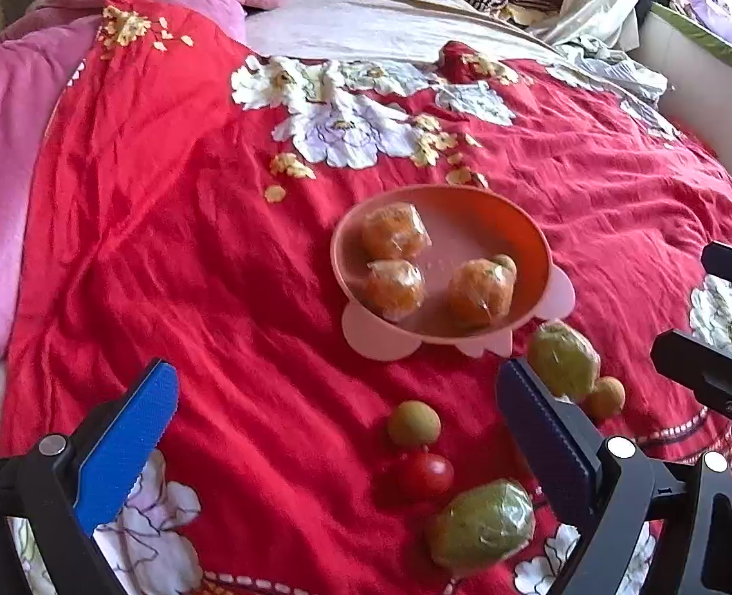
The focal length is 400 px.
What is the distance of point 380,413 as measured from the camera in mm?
210

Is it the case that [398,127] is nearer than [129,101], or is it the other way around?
[129,101]

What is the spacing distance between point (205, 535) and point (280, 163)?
285mm

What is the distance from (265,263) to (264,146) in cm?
15.5

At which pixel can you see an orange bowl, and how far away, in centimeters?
(532, 237), 27.7 centimeters

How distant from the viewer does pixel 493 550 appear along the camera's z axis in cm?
15.0

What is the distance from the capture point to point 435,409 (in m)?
0.212

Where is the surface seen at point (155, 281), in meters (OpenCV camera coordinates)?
(-0.145, -0.008, 0.246)

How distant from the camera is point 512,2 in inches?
50.63

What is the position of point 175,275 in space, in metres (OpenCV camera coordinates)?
(-0.131, -0.013, 0.252)

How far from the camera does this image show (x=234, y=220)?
0.913 ft

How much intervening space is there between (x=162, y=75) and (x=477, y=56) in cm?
44.1

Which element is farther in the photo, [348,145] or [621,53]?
[621,53]

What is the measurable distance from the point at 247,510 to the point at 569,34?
6.111 feet

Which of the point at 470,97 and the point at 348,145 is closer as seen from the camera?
the point at 348,145

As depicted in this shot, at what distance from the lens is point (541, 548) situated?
6.58 inches

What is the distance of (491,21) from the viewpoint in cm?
83.0

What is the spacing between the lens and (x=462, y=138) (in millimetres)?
356

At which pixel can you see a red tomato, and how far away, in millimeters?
(426,475), 180 millimeters
